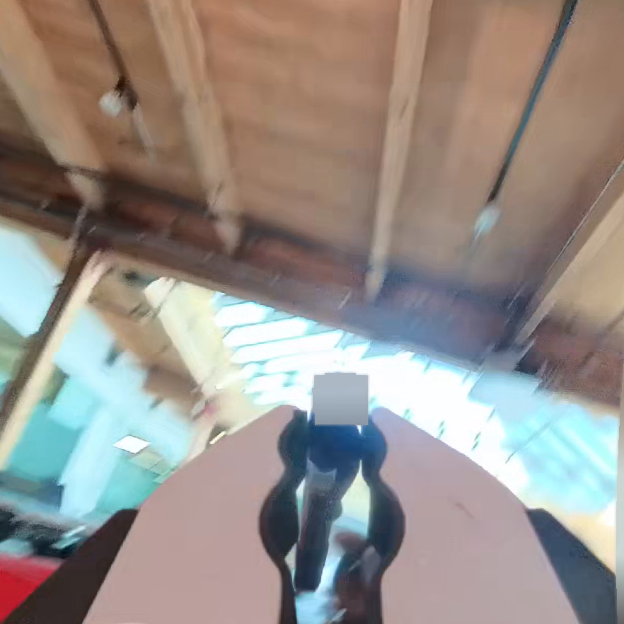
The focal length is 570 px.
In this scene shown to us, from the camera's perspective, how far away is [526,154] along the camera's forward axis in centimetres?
345.3

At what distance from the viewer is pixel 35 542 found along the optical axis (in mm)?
4019

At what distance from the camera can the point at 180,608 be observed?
0.07 metres

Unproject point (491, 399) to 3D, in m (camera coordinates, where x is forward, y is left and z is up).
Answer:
(4.190, -1.358, -0.677)

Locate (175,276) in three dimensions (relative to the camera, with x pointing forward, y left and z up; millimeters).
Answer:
(5185, 1154, 232)

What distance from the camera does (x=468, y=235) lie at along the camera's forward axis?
421.0cm

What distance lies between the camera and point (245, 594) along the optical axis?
0.235 feet

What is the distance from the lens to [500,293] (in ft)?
15.22

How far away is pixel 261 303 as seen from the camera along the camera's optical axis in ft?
16.55

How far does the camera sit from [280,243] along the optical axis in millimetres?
5199

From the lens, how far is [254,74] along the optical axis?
3773 mm

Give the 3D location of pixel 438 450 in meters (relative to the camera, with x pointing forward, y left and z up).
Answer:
(0.105, -0.025, -0.027)
